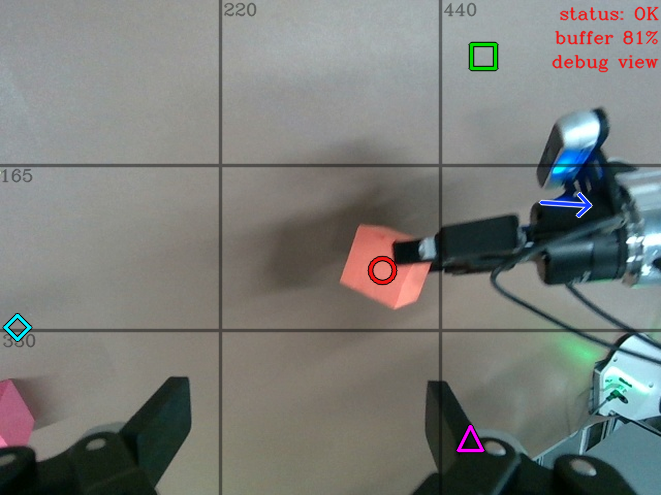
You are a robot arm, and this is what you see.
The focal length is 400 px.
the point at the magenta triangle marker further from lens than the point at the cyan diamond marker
no
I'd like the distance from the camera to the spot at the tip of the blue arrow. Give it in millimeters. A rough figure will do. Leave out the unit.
317
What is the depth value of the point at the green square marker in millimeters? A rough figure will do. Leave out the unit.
507
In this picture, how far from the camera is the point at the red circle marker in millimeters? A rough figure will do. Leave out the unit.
383
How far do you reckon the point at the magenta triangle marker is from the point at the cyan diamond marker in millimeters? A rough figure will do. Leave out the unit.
442
